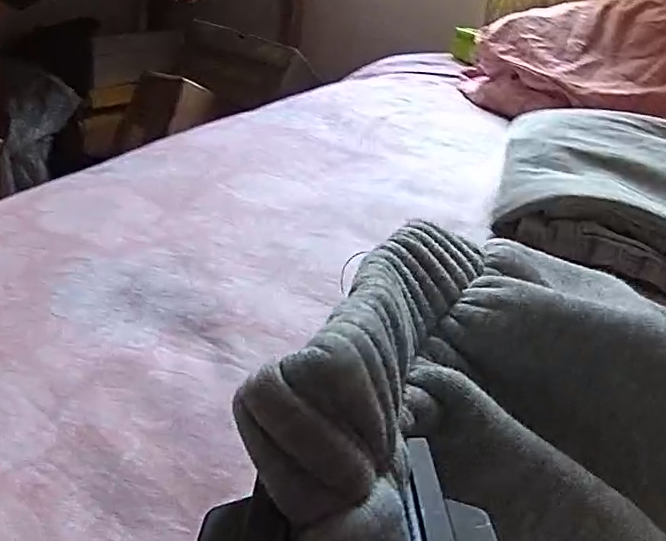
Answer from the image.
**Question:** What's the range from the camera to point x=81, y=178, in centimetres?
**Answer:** Roughly 41.8 cm from the viewpoint.

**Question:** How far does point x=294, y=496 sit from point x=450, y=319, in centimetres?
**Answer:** Around 7.7 cm.

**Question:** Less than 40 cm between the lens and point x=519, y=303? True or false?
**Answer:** True.

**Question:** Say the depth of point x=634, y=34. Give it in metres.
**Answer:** Approximately 0.754 m.

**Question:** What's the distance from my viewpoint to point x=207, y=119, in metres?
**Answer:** Around 1.082 m.

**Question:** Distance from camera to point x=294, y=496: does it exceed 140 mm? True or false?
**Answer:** False.

